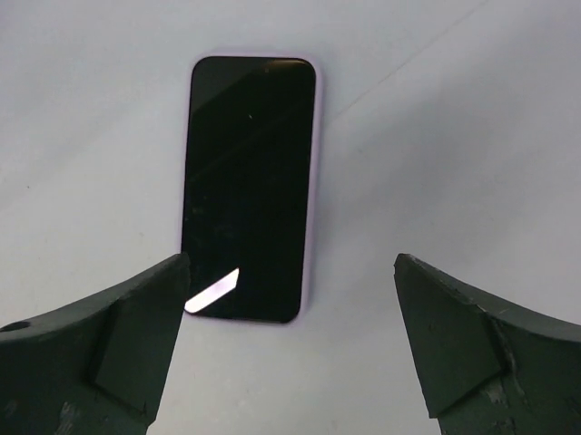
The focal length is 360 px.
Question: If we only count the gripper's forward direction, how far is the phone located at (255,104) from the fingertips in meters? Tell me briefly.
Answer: Approx. 0.099 m.

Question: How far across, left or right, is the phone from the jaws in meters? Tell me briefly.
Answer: Something like 0.021 m left.

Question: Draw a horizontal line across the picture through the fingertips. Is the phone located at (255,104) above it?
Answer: Yes.

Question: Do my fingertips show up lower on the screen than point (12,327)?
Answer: No.

